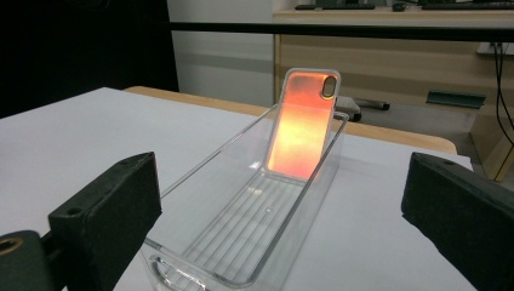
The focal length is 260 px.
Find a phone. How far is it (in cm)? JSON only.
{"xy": [310, 86], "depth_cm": 34.7}
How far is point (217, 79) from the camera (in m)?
1.789
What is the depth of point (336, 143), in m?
0.273
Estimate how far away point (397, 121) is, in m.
1.868
